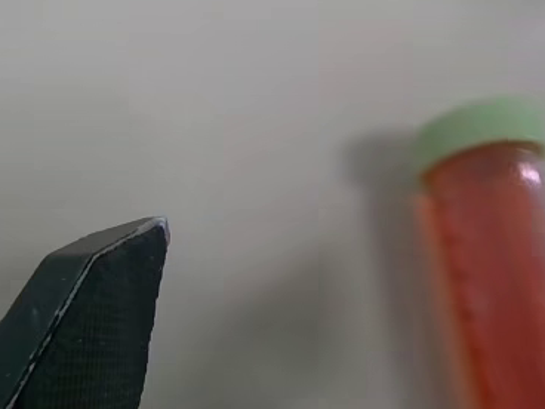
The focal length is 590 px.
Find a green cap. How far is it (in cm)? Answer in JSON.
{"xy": [507, 119], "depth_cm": 14.3}
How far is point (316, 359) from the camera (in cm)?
14.2
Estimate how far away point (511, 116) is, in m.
0.14
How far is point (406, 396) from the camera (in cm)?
14.2
